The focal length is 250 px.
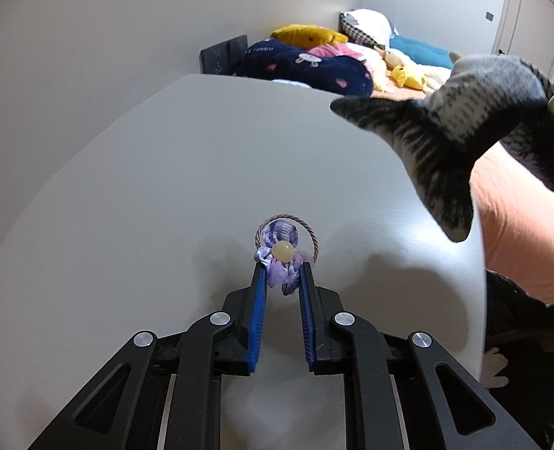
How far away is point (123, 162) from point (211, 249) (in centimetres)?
17.2

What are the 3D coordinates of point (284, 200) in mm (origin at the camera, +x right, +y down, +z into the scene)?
(6, -21, 209)

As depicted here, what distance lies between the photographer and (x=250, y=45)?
532 mm

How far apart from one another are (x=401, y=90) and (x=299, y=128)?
1146 millimetres

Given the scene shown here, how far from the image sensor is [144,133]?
0.912ft

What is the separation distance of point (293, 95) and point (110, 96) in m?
0.28

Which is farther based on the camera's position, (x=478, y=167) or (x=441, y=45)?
(x=441, y=45)

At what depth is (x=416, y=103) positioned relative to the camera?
0.10m

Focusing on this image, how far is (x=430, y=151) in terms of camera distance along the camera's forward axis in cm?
9.2

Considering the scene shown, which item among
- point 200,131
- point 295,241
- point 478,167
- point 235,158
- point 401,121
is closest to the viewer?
point 401,121

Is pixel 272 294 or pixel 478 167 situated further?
pixel 478 167

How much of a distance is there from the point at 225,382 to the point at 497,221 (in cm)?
94.8

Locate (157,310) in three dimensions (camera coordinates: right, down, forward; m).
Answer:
(-0.082, 0.059, 0.150)

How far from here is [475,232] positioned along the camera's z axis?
19.0 centimetres

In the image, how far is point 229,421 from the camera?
4.34 inches

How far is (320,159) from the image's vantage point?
0.792 ft

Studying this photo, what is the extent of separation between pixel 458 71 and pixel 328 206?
0.478 feet

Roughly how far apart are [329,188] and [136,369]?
0.657 feet

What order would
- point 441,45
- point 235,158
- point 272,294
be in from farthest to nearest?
point 441,45 > point 235,158 > point 272,294

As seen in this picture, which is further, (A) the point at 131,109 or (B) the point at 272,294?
(A) the point at 131,109

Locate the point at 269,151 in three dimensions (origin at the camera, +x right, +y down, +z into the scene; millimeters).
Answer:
(-8, -75, 248)

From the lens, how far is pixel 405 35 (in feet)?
5.83

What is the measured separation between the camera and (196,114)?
0.30 metres
